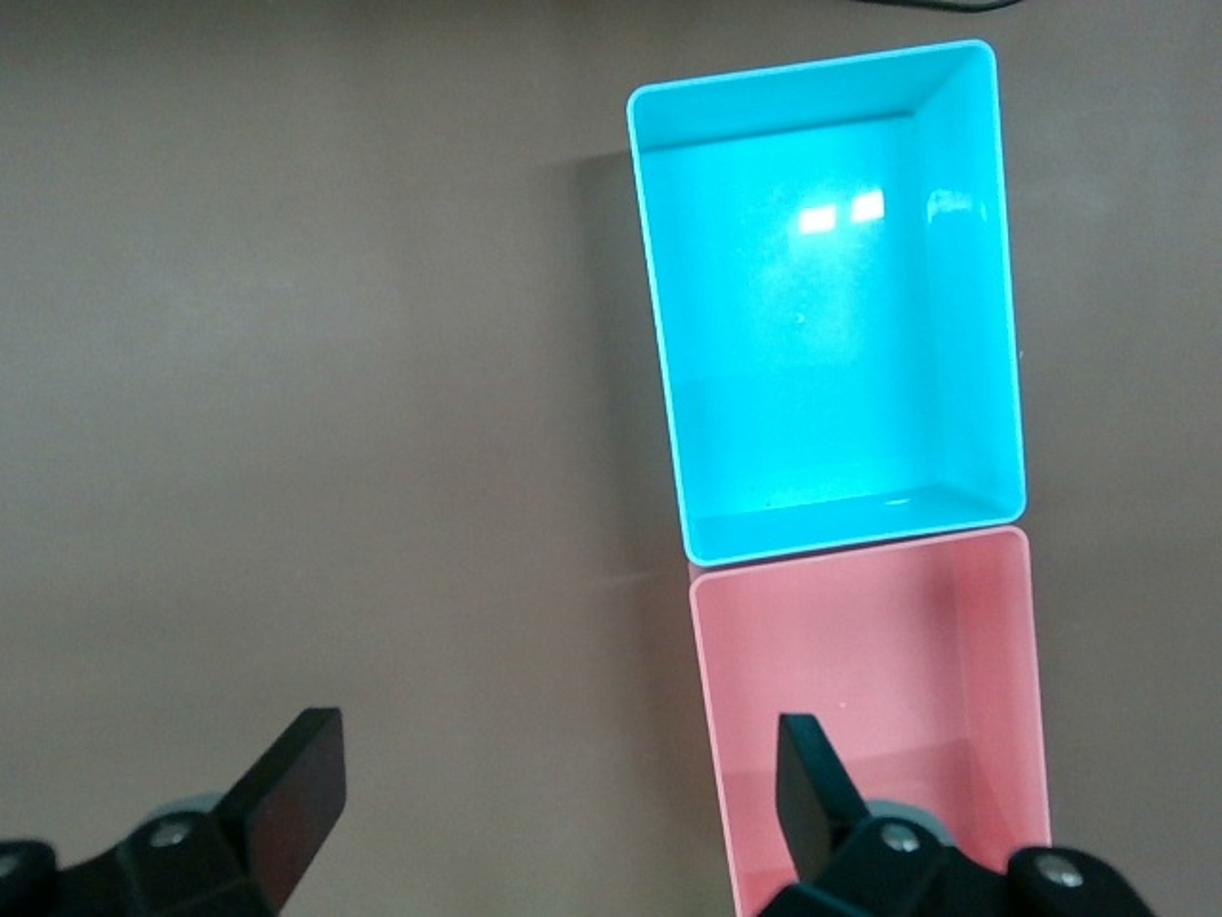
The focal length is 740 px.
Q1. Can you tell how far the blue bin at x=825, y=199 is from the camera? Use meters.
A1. Maybe 0.574 m.

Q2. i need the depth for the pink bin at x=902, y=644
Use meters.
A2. That's 0.619 m.

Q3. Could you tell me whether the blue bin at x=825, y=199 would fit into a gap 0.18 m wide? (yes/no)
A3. no

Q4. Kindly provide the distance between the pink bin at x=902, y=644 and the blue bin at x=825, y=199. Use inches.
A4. It's about 14.5 in.

